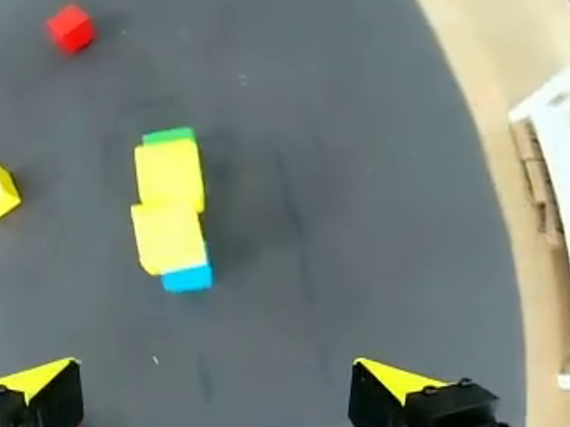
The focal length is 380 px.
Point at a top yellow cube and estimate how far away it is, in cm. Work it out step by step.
Location: (169, 170)
Opposite edges: (139, 182), (200, 174)
Size in the image = sqrt((200 - 139)^2 + (182 - 174)^2) = 62 px
True size: about 3.1 cm
Distance from the camera = focal length * true size / size in the image = 380 * 3.1 / 62 = 19.0 cm
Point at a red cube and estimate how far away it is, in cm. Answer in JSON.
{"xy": [69, 29], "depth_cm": 26.7}
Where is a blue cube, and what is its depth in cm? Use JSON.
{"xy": [188, 280], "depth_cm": 24.0}
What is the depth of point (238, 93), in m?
0.293
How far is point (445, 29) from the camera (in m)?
1.221
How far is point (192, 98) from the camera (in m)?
0.289
